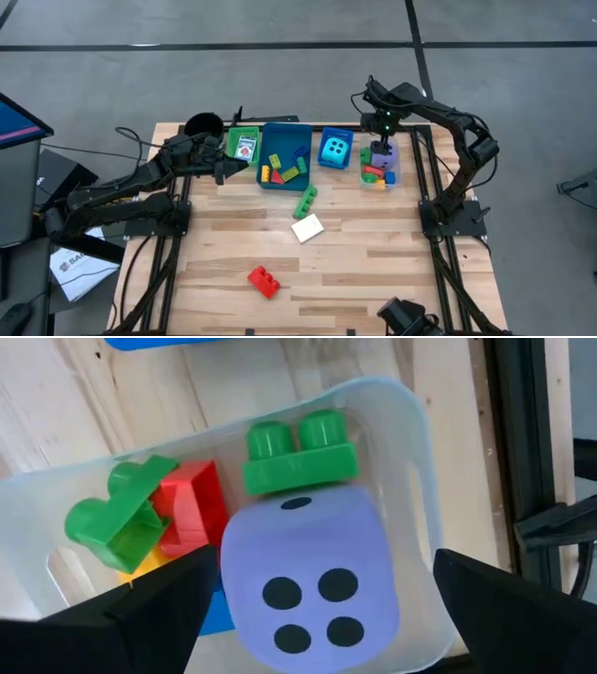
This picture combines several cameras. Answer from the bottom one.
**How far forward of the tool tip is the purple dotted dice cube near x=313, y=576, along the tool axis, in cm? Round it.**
1 centimetre.

